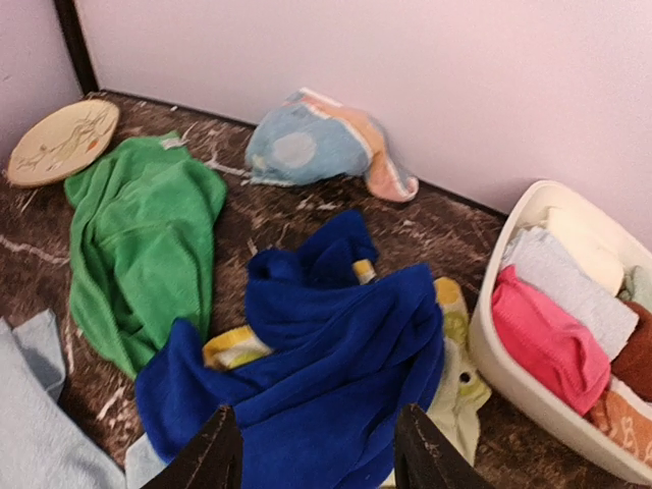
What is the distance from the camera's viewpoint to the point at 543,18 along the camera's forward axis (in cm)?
24.6

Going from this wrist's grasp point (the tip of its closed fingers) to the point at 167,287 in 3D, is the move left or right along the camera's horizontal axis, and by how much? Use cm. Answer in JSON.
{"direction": "left", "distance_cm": 13.8}

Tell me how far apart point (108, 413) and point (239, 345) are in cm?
14.0

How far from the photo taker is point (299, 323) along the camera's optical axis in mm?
251

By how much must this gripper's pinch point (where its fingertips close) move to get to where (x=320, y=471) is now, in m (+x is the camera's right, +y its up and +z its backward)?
(0.002, -0.108, -0.119)

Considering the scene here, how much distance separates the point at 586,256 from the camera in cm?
32.5

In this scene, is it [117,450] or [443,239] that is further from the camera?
[443,239]

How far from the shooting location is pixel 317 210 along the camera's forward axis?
398mm

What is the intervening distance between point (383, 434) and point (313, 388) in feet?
0.21

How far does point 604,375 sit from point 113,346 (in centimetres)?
44.7

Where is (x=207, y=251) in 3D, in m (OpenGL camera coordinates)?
(-0.105, -0.006, -0.326)

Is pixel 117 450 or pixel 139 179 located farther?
pixel 139 179

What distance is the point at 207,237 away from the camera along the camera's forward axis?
332 millimetres

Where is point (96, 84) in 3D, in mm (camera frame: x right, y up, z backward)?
(-445, 325, -556)

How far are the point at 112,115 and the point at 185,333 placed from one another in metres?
0.39

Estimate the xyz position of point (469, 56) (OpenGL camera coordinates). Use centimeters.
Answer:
(16.5, 20.4, -31.5)

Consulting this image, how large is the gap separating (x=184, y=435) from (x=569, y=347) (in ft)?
1.09

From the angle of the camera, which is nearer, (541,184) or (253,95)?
(541,184)

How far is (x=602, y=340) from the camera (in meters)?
0.27

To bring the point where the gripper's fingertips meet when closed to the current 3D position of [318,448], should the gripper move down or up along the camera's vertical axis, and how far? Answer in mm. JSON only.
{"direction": "down", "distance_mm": 91}

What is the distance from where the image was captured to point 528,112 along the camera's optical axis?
32.9cm

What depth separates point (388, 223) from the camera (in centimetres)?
39.6

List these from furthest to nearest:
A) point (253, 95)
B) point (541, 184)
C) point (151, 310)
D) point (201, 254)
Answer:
point (253, 95), point (541, 184), point (201, 254), point (151, 310)

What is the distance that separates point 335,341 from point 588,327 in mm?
268

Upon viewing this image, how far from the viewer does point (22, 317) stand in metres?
0.28

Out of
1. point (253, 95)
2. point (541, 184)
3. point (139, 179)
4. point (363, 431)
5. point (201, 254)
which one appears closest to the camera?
point (363, 431)

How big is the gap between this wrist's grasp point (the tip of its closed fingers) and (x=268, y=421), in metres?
0.15
